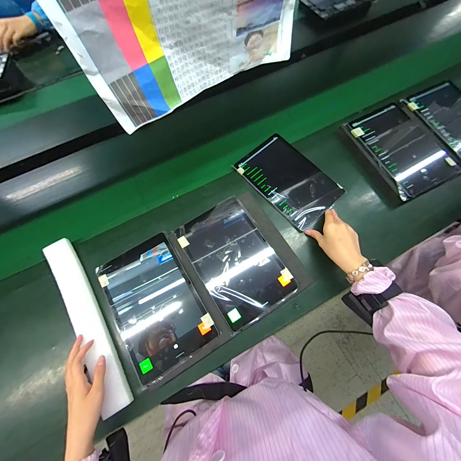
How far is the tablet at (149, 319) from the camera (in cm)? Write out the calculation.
Endpoints: (125, 252), (182, 361)
Real span ~ 26.1 cm
Span in the image = sqrt((182 - 125)**2 + (361 - 252)**2) = 123 px
Focal length ~ 210 px
Distance from the camera = focal length * real span / span in the image = 210 * 26.1 / 123 = 44.6 cm
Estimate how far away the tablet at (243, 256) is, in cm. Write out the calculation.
Endpoints: (204, 212), (265, 311)
Real span ~ 26.5 cm
Span in the image = sqrt((265 - 204)**2 + (311 - 212)**2) = 116 px
Distance from the camera = focal length * real span / span in the image = 210 * 26.5 / 116 = 48.0 cm
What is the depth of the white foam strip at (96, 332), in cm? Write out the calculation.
Endpoints: (58, 240), (119, 412)
Real span ~ 37.6 cm
Span in the image = sqrt((119 - 58)**2 + (412 - 240)**2) = 182 px
Distance from the camera = focal length * real span / span in the image = 210 * 37.6 / 182 = 43.4 cm
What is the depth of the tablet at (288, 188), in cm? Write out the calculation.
Endpoints: (245, 156), (321, 231)
Real span ~ 29.3 cm
Span in the image = sqrt((321 - 245)**2 + (231 - 156)**2) = 107 px
Distance from the camera = focal length * real span / span in the image = 210 * 29.3 / 107 = 57.5 cm
